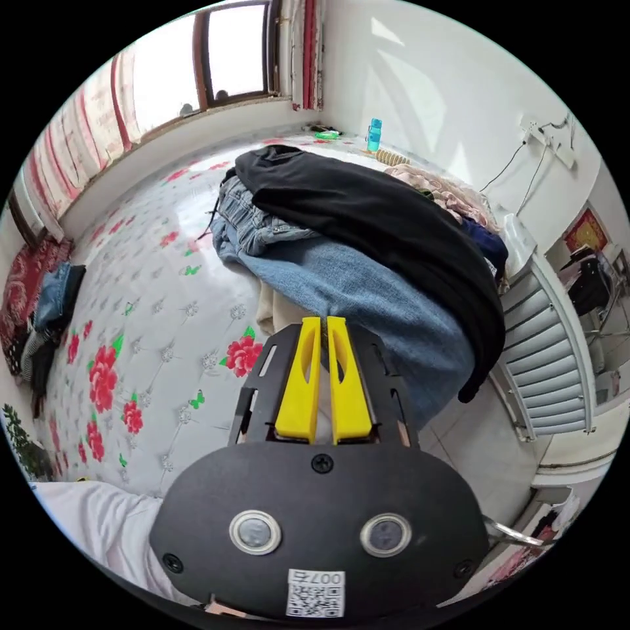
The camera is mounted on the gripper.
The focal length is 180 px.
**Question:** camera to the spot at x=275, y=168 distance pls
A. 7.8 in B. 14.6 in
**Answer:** B.

